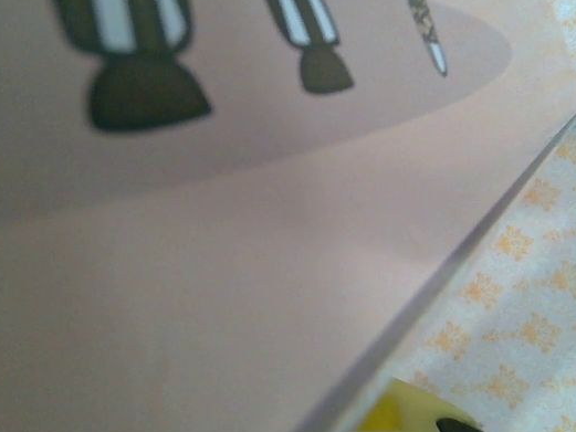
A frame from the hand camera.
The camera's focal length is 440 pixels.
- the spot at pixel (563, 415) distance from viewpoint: 60.2 cm.
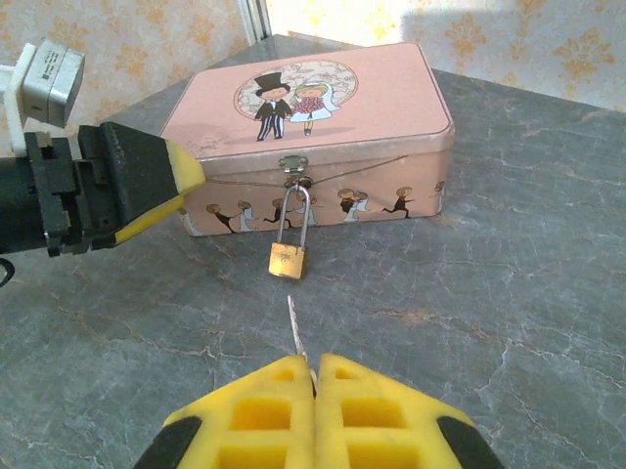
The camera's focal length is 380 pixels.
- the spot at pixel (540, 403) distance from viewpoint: 22.2 cm.
